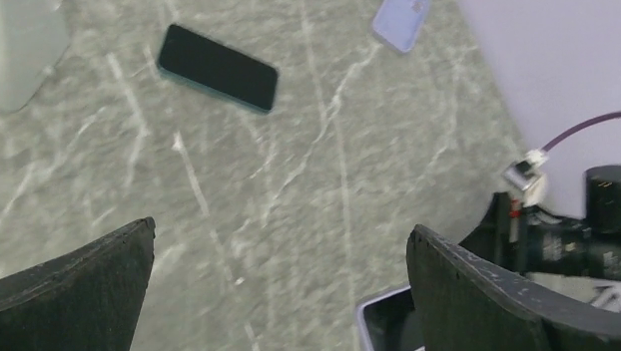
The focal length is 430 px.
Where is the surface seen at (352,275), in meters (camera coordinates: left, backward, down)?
(-0.051, -0.522, 0.121)

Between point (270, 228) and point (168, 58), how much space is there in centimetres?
22.7

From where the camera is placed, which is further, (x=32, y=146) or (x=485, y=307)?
(x=32, y=146)

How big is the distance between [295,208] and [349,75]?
230mm

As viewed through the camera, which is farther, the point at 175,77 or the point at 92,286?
the point at 175,77

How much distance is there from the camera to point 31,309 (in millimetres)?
79

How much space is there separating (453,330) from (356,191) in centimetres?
46.2

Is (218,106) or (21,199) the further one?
(218,106)

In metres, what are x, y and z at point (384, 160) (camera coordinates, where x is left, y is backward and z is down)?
(-0.104, -0.608, -0.021)

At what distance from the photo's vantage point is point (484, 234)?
48.7 cm

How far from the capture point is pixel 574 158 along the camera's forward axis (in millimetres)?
755

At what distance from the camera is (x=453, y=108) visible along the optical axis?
719mm

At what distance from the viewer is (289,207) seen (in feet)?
1.673

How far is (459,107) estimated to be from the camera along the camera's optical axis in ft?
2.384

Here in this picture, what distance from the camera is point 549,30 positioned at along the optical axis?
740 mm

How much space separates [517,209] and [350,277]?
206 mm

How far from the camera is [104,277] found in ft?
0.358

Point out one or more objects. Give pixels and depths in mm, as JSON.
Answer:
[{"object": "table", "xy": [282, 227], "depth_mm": 498}]
